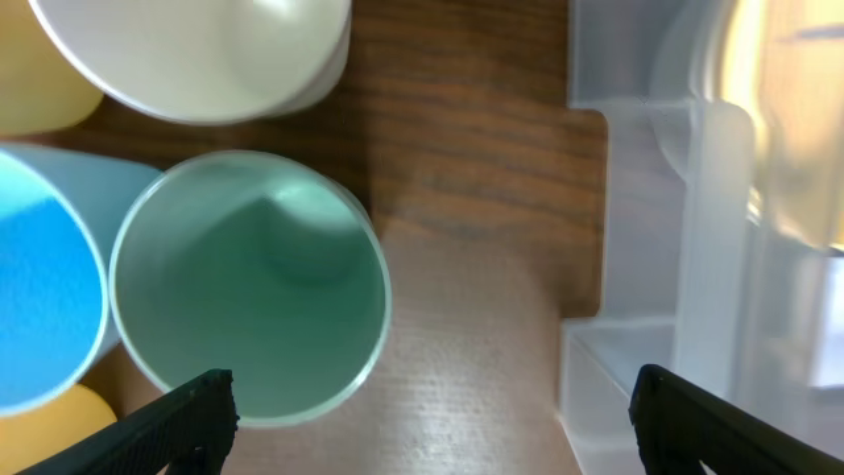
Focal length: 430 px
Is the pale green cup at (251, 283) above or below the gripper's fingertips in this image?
Above
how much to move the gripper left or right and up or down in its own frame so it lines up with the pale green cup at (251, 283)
Left by 7.1 cm; down by 2.2 cm
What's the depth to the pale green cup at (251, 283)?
17.6 cm
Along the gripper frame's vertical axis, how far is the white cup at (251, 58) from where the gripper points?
Up by 6.1 cm
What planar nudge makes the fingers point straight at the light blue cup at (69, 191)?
Left by 9.1 cm; up by 3.5 cm
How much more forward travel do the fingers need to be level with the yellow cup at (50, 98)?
8.5 cm
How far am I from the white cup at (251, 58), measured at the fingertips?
15.5 cm
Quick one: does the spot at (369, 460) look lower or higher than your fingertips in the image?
Lower
